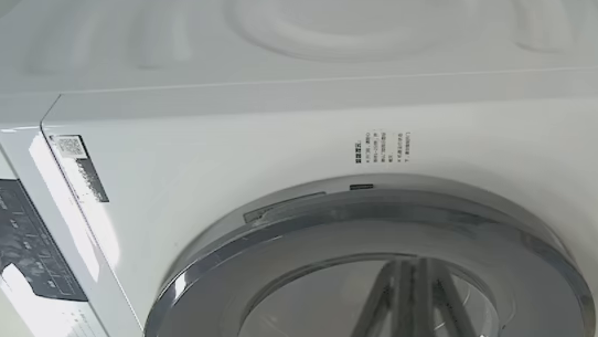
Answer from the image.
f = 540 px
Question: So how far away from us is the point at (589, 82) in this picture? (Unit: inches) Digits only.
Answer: 16.9

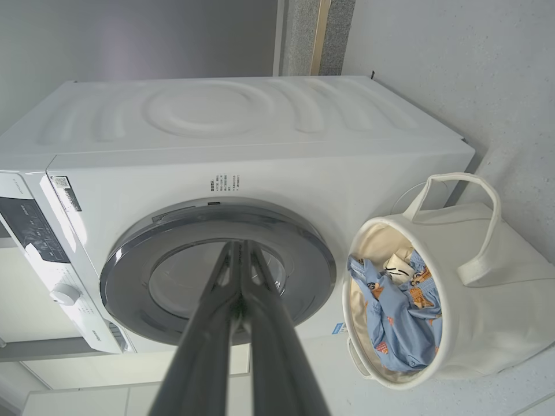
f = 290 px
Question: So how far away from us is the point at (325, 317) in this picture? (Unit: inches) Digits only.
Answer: 31.8

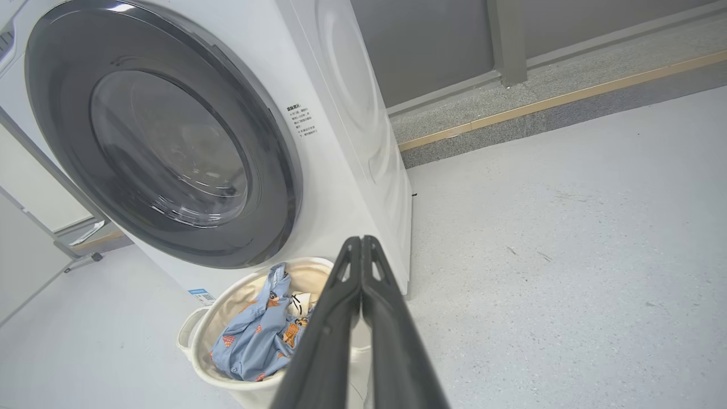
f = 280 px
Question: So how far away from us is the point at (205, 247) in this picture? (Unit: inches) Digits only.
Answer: 22.8

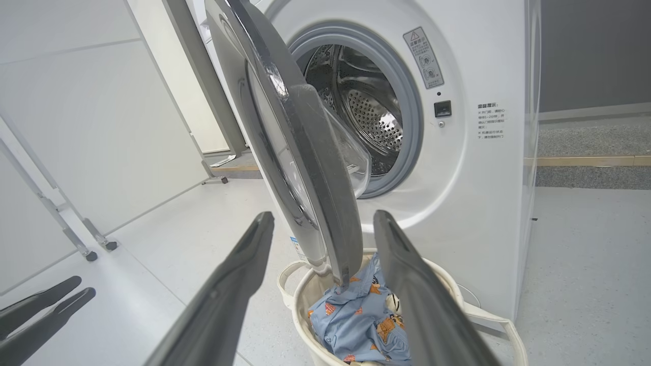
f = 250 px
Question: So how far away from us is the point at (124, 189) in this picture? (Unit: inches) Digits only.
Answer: 71.0

